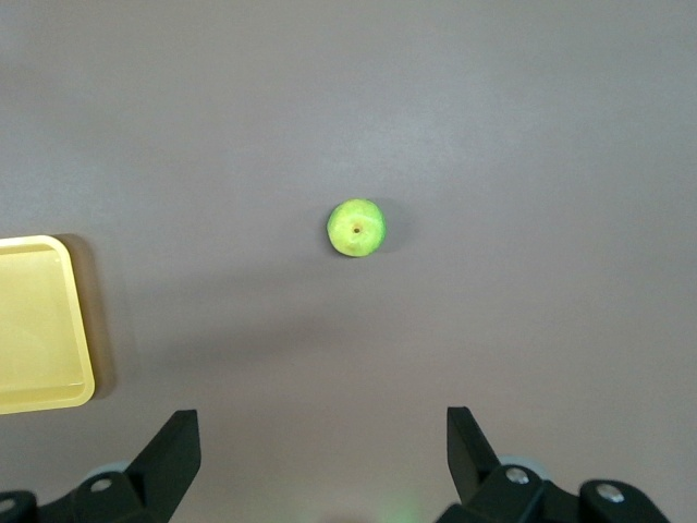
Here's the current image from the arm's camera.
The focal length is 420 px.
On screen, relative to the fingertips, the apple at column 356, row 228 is higher.
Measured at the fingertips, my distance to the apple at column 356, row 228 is 42 centimetres.
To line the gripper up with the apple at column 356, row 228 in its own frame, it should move 2 centimetres to the right and 6 centimetres up.
